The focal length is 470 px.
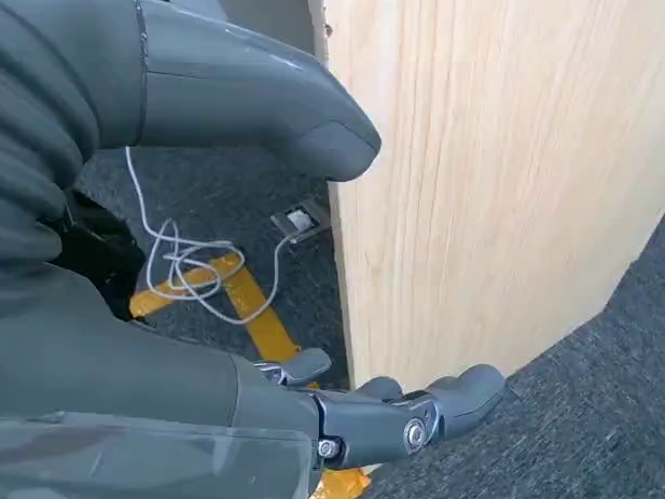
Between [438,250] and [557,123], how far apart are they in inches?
6.14

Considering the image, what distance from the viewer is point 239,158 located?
1.333m

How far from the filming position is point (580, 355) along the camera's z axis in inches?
32.93

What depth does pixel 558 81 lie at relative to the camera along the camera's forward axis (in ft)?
1.187

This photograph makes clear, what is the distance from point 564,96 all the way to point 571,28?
61mm

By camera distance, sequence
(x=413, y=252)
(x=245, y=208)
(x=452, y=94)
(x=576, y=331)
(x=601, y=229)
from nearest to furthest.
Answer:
(x=452, y=94)
(x=413, y=252)
(x=601, y=229)
(x=576, y=331)
(x=245, y=208)

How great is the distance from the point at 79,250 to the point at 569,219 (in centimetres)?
54.4

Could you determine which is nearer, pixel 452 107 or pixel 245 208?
pixel 452 107

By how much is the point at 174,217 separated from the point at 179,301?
254mm

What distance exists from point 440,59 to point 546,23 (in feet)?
0.314

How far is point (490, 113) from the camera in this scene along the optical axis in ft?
1.131

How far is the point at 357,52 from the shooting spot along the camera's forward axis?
258 millimetres

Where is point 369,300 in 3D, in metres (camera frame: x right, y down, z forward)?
(0.034, 0.046, 0.419)

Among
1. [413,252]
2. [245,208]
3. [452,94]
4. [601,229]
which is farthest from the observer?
[245,208]

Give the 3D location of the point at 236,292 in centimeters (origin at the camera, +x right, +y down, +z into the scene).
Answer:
(-20.5, 9.4, 104.0)

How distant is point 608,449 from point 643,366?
0.194 meters

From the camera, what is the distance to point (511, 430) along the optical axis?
0.753 m

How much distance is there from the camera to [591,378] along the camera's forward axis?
0.804 metres

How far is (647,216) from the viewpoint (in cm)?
67.5

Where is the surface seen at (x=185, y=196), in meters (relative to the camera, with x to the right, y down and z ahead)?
(-0.369, -0.134, 1.232)

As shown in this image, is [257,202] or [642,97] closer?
[642,97]

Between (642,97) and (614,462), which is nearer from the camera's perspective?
(642,97)

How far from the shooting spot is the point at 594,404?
0.771 metres
